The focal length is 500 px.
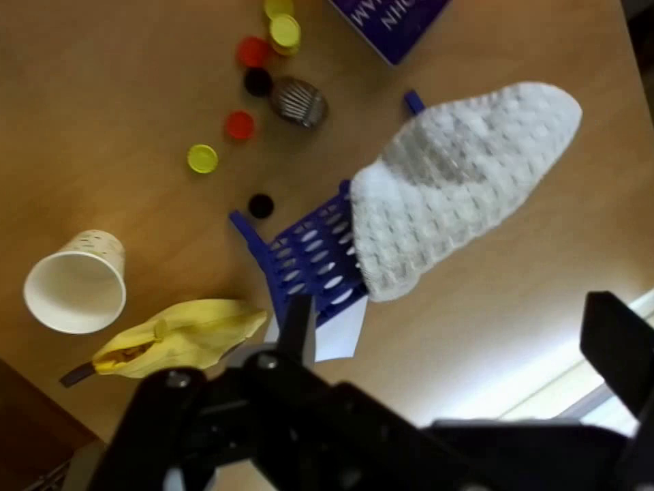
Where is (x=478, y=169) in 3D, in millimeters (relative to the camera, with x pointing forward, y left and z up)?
(392, -121, 61)

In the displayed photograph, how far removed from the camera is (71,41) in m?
0.53

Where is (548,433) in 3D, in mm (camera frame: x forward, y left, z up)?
(92, -42, -35)

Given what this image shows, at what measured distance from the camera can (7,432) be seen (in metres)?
1.55

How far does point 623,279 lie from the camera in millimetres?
822

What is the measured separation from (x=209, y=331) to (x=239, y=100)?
281 millimetres

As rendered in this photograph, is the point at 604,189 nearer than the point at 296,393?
No

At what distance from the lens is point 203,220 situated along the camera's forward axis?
622mm

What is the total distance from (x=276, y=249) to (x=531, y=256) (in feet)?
1.40

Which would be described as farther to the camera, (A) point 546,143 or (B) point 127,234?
(B) point 127,234

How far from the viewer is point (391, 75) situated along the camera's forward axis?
23.94 inches

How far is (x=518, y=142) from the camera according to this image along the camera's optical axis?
1.271 ft

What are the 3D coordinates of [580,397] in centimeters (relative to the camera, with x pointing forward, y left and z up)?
(81.9, -42.8, -25.7)

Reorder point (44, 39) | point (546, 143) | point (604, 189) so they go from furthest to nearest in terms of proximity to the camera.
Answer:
point (604, 189) → point (44, 39) → point (546, 143)

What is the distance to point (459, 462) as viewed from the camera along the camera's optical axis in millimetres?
74

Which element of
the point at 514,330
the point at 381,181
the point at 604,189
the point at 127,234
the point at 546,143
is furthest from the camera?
the point at 514,330

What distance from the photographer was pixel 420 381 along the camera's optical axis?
2.639 feet

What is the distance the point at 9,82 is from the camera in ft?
1.74

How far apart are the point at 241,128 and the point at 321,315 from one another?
0.893 feet

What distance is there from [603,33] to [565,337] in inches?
19.11

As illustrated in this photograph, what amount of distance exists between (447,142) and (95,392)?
21.98 inches

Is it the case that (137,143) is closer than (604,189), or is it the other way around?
(137,143)

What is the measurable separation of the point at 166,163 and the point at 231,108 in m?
0.10
